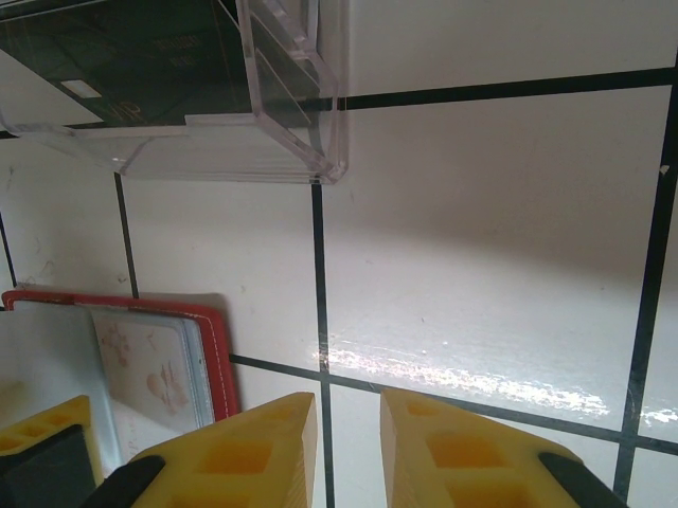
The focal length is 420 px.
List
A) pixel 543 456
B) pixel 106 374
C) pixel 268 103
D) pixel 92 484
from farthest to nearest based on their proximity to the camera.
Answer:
pixel 106 374
pixel 92 484
pixel 268 103
pixel 543 456

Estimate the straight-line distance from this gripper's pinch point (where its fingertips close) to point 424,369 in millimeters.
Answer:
58

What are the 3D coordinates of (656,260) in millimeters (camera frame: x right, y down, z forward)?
(84, 1, 109)

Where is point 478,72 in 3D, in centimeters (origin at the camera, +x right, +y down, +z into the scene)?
(3.9, -5.2, 11.7)

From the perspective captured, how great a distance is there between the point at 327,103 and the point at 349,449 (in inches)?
5.13

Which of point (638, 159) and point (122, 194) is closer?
point (638, 159)

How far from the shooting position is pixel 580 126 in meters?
0.11

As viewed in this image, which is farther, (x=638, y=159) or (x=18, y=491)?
(x=18, y=491)

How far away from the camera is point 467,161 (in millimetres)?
124

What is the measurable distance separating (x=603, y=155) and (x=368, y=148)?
6.6 cm

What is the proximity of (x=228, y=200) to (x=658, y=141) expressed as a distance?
0.14 metres

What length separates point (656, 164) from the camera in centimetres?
10.5

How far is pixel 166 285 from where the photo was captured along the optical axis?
0.19m

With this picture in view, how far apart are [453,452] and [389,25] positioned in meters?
0.12

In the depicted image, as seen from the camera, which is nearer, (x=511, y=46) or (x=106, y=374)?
(x=511, y=46)

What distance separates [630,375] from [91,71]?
184 millimetres

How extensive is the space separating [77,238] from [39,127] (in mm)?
88

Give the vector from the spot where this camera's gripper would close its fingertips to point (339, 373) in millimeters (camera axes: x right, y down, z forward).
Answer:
(-2, 9, 66)

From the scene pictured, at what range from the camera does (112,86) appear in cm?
13.3

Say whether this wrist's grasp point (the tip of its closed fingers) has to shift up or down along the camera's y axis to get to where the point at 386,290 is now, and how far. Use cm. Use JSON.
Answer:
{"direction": "up", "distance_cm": 2.3}

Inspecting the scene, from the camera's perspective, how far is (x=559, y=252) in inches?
4.67

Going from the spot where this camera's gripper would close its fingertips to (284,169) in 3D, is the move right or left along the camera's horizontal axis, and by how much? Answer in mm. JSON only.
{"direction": "left", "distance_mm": 21}

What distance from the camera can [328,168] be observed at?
14.2 centimetres

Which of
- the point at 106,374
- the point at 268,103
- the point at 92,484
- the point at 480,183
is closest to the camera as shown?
the point at 268,103

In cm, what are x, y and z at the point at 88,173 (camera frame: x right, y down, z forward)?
(-11.6, -4.0, 19.3)

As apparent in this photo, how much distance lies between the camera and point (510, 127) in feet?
0.38

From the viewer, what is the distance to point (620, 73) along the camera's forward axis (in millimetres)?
104
